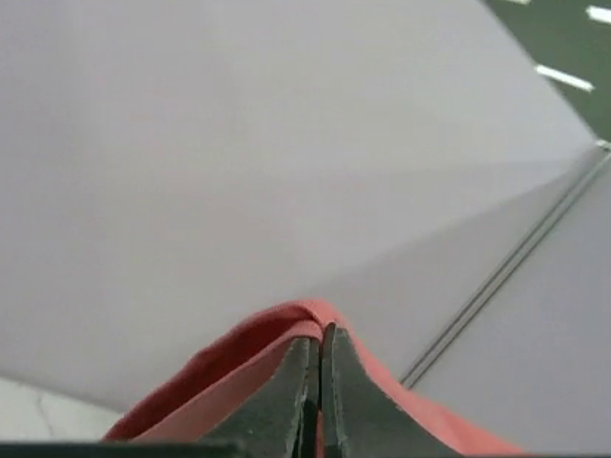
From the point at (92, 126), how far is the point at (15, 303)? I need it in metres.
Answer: 0.305 m
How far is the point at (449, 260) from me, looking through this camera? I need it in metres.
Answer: 1.146 m
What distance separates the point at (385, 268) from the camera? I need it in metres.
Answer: 1.098 m
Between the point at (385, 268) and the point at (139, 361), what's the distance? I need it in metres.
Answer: 0.479 m
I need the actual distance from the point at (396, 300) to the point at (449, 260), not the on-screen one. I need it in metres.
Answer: 0.133 m
